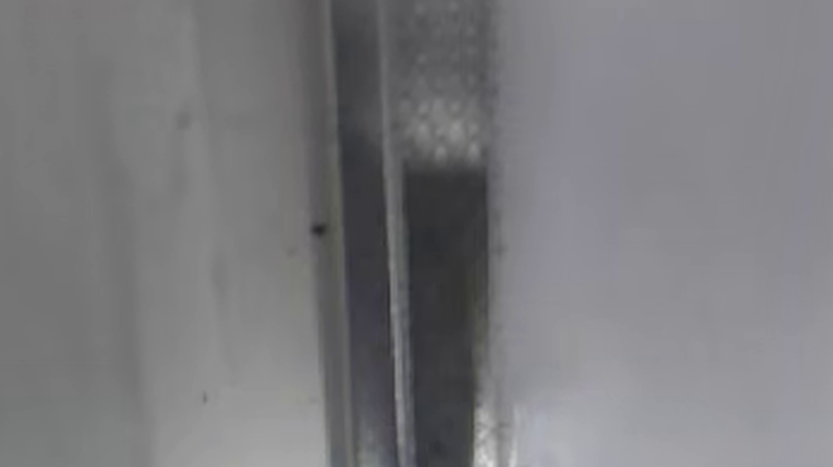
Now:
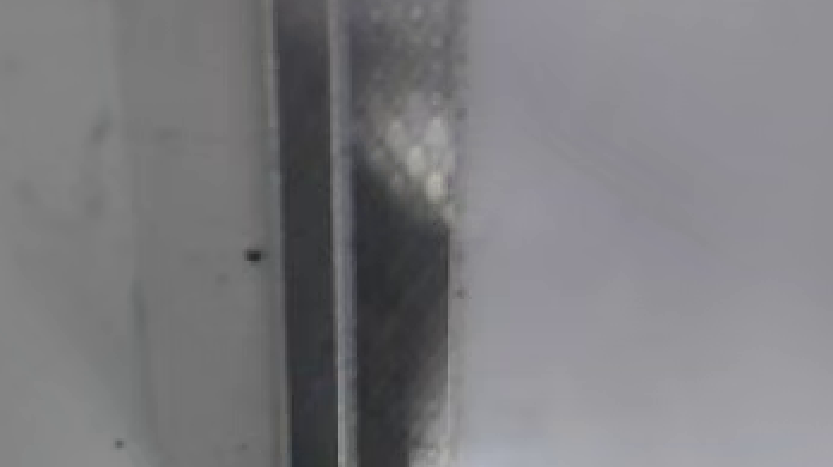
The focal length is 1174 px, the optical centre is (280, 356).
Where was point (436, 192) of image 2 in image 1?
[476, 160]
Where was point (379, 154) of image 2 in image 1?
[423, 128]
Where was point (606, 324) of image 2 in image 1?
[631, 285]
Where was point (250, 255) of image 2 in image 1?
[315, 228]
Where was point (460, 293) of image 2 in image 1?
[500, 258]
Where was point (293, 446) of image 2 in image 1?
[354, 398]
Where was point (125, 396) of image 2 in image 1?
[207, 354]
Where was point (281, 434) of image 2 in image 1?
[343, 388]
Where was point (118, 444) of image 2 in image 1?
[201, 398]
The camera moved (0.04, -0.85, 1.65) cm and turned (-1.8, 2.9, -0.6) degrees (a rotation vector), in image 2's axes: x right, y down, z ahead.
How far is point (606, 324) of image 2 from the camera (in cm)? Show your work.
Same point in image 1: (631, 285)
Lens distortion: small
Without the rotation = (631, 285) rotated by (1.8, -2.9, 0.6) degrees = (569, 252)
Parallax in y = 252 - 324 = -72 px
Pixels from centre = 252 - 356 = -104 px
Depth = (focal length × move down - pixels from centre × move ahead) / parallax = (1174 × (-0.85) - (-104) × 1.65) / (-72) = (-997.9 - (-171.6)) / (-72) = -826.3 / (-72) = 11.5 cm
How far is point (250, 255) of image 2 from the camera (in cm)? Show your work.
Same point in image 1: (315, 228)
Lens distortion: small
Without the rotation = (315, 228) rotated by (1.8, -2.9, 0.6) degrees = (257, 191)
Parallax in y = 191 - 255 = -64 px
Pixels from centre = 191 - 356 = -165 px
Depth = (focal length × move down - pixels from centre × move ahead) / parallax = (1174 × (-0.85) - (-165) × 1.65) / (-64) = (-997.9 - (-272.25)) / (-64) = -725.65 / (-64) = 11.3 cm
